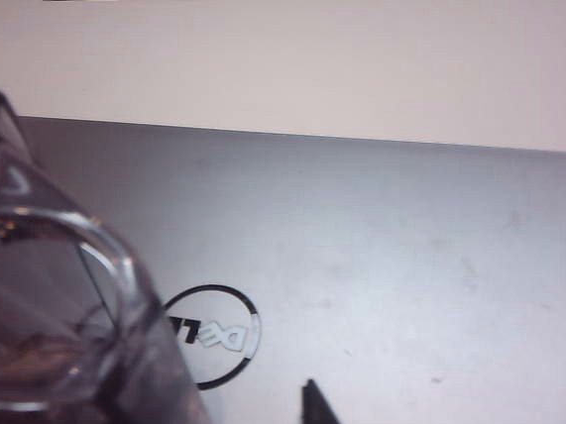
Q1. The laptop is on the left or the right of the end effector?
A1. right

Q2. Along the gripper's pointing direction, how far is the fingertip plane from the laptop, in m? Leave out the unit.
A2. 0.072

